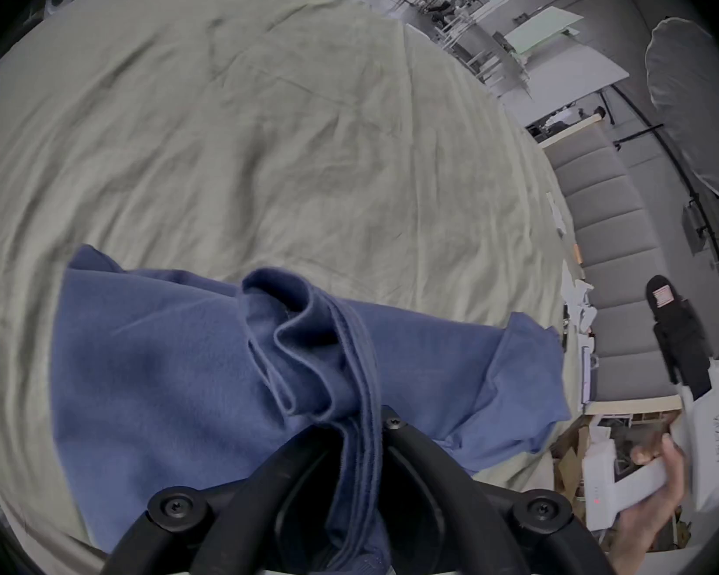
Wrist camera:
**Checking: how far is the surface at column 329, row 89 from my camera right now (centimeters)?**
It's 19.4 centimeters away.

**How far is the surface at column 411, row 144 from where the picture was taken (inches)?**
It's about 9.3 inches away.

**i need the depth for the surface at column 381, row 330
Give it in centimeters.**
It's about 14.8 centimeters away.

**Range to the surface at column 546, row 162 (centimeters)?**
Somewhere near 79.6 centimeters.

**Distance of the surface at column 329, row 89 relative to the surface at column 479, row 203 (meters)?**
Somewhere around 0.223 meters.

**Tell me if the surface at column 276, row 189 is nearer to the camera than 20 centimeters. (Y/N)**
Y

